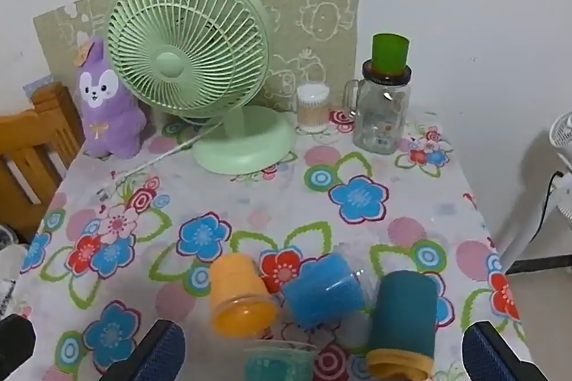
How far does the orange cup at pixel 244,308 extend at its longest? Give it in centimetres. approx. 9.2 cm
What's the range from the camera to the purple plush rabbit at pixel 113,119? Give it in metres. approx. 0.509 m
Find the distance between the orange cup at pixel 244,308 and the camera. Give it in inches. approx. 13.8 in
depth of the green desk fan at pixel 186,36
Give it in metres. approx. 0.315 m
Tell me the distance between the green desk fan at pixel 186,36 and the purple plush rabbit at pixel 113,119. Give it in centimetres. approx. 29.0 cm
